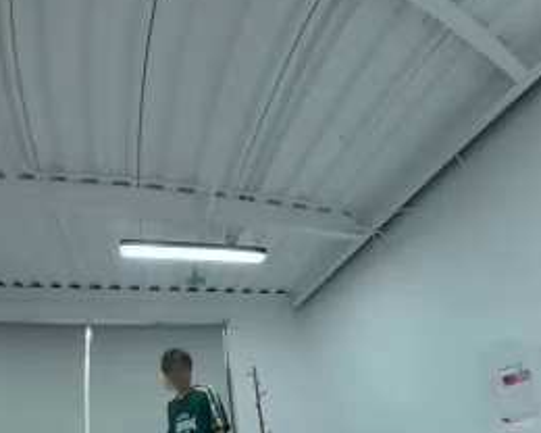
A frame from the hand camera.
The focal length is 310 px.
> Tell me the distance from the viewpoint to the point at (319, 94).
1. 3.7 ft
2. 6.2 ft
2
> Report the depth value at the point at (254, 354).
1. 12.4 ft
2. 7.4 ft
1
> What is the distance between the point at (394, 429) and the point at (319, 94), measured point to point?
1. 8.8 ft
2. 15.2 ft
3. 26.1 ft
1
